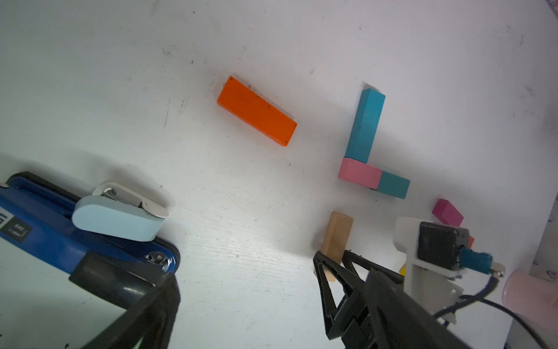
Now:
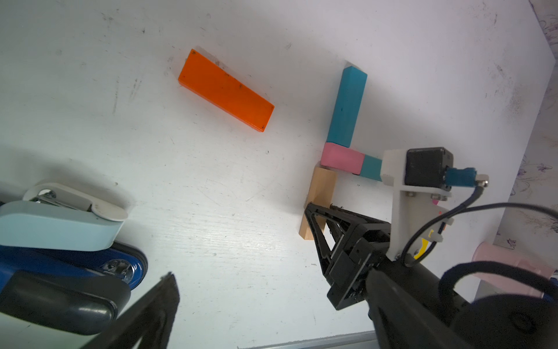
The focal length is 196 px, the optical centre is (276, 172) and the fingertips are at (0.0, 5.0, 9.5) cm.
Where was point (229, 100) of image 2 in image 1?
[258, 118]
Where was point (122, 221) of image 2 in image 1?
[164, 218]
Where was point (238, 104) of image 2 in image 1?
[265, 122]
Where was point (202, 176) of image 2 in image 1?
[230, 183]
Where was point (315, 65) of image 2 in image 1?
[336, 87]
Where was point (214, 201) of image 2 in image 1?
[240, 206]
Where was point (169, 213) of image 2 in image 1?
[201, 214]
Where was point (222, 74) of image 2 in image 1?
[253, 96]
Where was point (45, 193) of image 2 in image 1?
[108, 190]
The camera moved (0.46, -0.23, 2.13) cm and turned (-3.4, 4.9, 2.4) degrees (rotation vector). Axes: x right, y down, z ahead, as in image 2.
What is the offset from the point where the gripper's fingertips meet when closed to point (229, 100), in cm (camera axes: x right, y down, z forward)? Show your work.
Match in image 1: (258, 118)
Lens distortion: small
With the camera's turn undone = (258, 118) rotated by (3.4, -4.9, -2.4) degrees = (238, 106)
Parallax in x = 238 − 229 = 9 px, too small to triangulate
Depth ≈ 18.9 cm
Right of the camera ≈ -4.5 cm
Down from the camera ≈ -6.5 cm
Offset = (right, down, depth) − fingertips = (-4.5, -6.5, 18.9) − (0.0, 5.0, 9.5) = (-4.5, -11.5, 9.4) cm
Would the fingertips close on that exact spot? no
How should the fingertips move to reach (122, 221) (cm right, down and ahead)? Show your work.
Match in image 1: (164, 218)
Lens distortion: small
With the camera's turn undone = (164, 218) rotated by (3.4, -4.9, -2.4) degrees = (144, 213)
Parallax in x = 144 − 122 = 22 px
Pixels from centre = 144 − 276 = -132 px
Depth = (focal length × move right − pixels from centre × move ahead) ÷ parallax = (196 × 0.46 − (-132) × 2.13) ÷ 22 = (90.16 − (-281.16)) ÷ 22 = 371.32 ÷ 22 = 16.9 cm
Right of the camera ≈ -13.3 cm
Down from the camera ≈ 4.0 cm
Offset = (right, down, depth) − fingertips = (-13.3, 4.0, 16.9) − (0.0, 5.0, 9.5) = (-13.3, -1.0, 7.4) cm
Would the fingertips close on that exact spot? no
